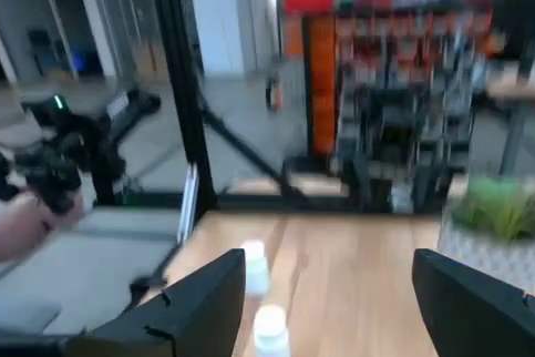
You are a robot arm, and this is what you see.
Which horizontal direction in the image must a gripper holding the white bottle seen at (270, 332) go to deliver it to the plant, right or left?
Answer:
right
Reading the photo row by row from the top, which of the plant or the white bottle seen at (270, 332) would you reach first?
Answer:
the plant
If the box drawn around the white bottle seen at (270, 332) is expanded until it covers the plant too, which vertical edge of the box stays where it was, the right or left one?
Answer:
left
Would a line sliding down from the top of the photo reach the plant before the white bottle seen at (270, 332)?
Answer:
yes
